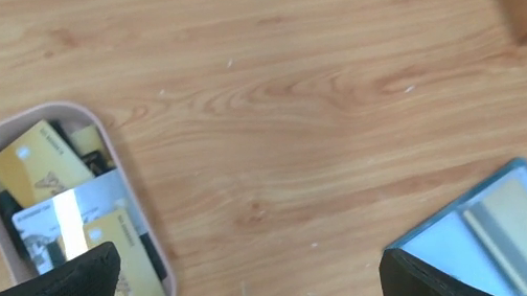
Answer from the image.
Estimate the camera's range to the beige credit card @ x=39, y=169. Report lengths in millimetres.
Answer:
341
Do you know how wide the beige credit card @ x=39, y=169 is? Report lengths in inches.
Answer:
2.1
